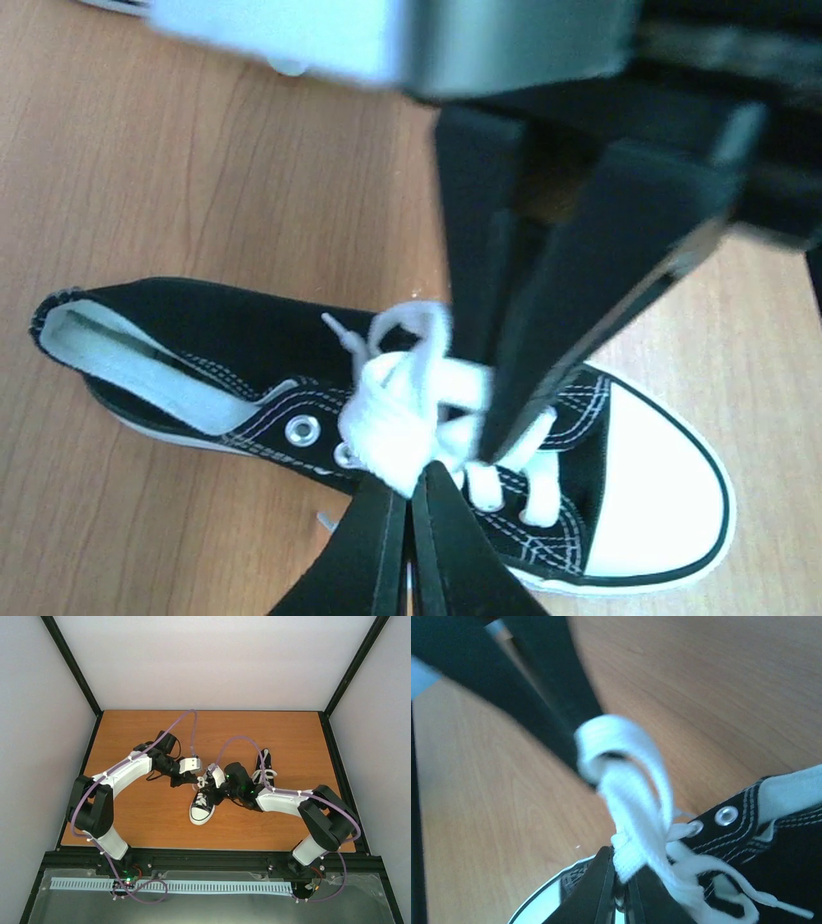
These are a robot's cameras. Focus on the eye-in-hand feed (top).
depth of the point at (313, 152) relative to the point at (326, 491), how much more
[inches] -> 2.2 inches.
Taking the point at (643, 112) as the closer one, how much farther is the point at (316, 273), in inches? -> 6.4 inches.
Please tell me the depth of the point at (55, 520) as seen from the camera. [inches] -> 7.7 inches.
How much distance separates the camera from the point at (799, 441), in inches? -> 9.0 inches.
distance camera the point at (660, 142)
[inches] -> 3.0 inches.
Taking depth into account, what's the distance between the point at (660, 142) and the point at (799, 441), in inches? -> 8.8 inches.
